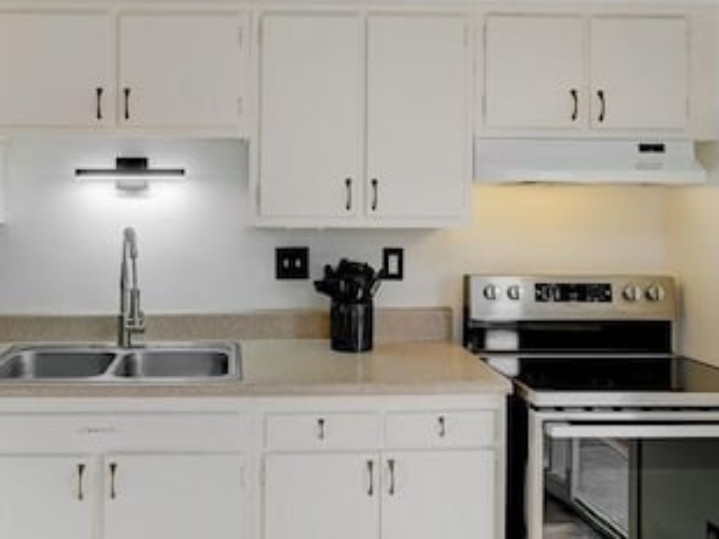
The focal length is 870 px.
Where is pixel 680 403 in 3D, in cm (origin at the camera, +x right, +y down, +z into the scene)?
(88, 37, 259)

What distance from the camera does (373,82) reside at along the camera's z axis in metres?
2.85

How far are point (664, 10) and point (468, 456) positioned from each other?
159 centimetres

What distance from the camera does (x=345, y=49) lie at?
283 cm

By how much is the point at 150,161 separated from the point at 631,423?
69.8 inches

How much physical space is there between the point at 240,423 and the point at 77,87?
3.90 ft

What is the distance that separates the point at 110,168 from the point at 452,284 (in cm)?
132

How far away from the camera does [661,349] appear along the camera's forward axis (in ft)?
10.8

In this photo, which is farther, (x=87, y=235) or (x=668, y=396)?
(x=87, y=235)

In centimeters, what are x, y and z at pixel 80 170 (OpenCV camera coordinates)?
(-99, -35, 299)

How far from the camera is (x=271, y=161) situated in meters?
2.82

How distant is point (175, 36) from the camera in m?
2.74

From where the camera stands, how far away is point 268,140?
9.24 ft

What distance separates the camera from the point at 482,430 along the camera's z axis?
8.78 ft

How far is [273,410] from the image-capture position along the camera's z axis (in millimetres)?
2570

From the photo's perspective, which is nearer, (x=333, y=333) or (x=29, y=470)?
(x=29, y=470)

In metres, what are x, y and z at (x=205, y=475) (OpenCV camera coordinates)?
(-0.45, 0.60, 2.56)

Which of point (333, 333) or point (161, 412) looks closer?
point (161, 412)

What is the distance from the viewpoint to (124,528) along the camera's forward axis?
99.4 inches

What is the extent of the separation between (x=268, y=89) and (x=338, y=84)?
228 millimetres

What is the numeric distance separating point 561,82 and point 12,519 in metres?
2.18
